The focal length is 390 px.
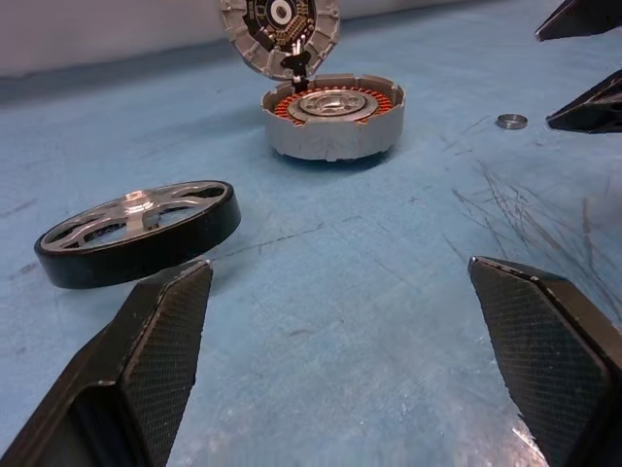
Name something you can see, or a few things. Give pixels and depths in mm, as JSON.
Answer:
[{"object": "rotor", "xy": [136, 229], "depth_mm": 147}]

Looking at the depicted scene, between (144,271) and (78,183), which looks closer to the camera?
(144,271)

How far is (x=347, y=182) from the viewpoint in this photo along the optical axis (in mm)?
243

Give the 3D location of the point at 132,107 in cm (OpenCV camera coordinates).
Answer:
(-18.3, -13.4, 38.3)

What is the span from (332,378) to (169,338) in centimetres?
7.8

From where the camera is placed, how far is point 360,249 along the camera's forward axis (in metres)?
0.192

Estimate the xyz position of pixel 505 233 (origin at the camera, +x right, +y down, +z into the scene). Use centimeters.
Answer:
(9.9, -0.3, 19.7)

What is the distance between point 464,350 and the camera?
0.145 metres

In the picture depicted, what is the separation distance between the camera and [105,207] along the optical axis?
0.600ft

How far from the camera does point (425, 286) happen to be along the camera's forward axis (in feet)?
0.560

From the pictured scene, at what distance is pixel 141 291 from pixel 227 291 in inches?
3.86

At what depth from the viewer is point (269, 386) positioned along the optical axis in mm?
136

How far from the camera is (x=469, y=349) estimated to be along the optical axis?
0.145 metres

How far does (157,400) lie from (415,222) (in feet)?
0.542

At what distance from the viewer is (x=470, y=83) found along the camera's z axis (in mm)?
379

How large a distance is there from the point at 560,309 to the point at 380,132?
187 millimetres

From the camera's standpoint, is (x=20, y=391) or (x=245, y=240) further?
(x=245, y=240)

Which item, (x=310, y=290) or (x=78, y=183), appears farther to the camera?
(x=78, y=183)
